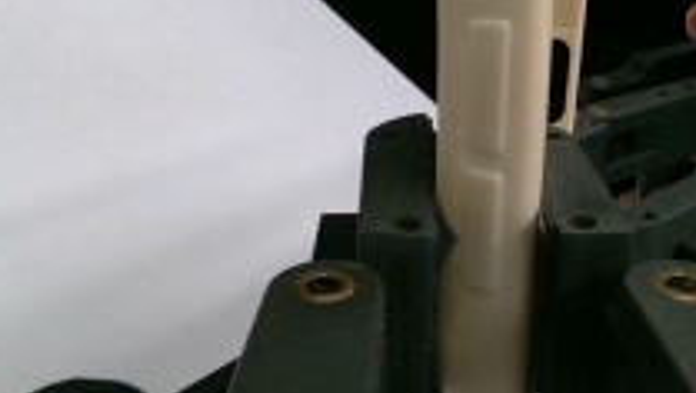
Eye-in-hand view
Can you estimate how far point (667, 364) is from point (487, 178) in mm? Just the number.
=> 30
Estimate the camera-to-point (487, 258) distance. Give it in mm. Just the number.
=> 87
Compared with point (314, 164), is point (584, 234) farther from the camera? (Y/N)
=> N.
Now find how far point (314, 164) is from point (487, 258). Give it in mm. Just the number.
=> 342
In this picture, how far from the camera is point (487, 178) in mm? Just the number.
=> 83
